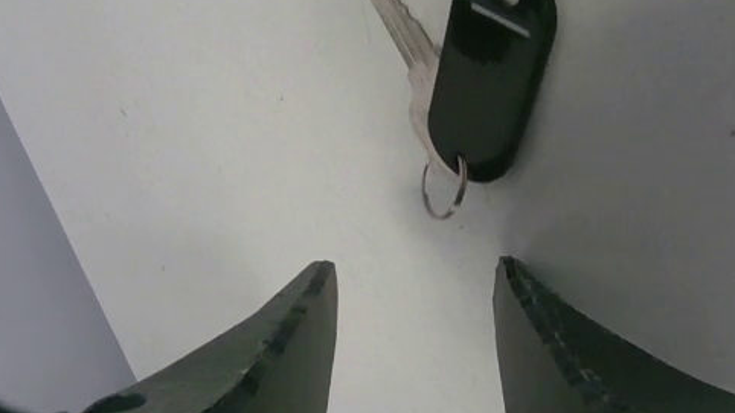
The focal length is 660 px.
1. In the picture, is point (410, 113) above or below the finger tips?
Above.
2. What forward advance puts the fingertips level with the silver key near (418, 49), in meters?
Approx. 0.036 m.
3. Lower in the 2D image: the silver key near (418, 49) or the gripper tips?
The gripper tips.
